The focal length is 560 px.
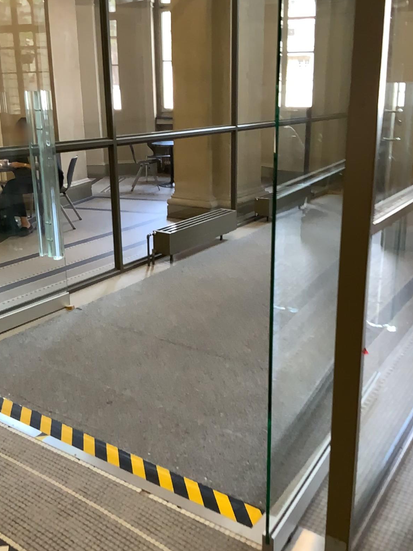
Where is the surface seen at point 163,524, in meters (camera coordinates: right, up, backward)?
(-0.15, -0.90, -2.08)

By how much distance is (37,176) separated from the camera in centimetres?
381

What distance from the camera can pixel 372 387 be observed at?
301cm

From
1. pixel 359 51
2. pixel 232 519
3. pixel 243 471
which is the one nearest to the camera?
pixel 359 51

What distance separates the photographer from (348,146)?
1.48m

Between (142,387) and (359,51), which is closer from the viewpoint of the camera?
(359,51)

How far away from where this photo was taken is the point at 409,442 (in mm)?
2531

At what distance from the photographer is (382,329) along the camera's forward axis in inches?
147

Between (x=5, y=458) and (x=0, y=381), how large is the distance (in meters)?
0.72

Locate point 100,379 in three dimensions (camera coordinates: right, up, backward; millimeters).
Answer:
(-582, -570, -3116)

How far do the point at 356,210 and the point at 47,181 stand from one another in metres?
2.77

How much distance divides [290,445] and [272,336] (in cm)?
68

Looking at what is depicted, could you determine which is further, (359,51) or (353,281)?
(353,281)

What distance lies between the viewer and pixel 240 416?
2.76 metres

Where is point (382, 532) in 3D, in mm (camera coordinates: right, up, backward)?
(627, -911, -2046)

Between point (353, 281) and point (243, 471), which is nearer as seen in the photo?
point (353, 281)

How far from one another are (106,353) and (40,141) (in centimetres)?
151

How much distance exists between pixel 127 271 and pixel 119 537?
3095 mm

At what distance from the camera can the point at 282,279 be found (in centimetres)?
473

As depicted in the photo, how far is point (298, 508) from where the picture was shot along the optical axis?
83.1 inches

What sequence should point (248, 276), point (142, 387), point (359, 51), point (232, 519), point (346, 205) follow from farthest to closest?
point (248, 276) → point (142, 387) → point (232, 519) → point (346, 205) → point (359, 51)

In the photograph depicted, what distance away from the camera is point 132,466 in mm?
2397

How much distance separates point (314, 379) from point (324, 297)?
50.9 inches
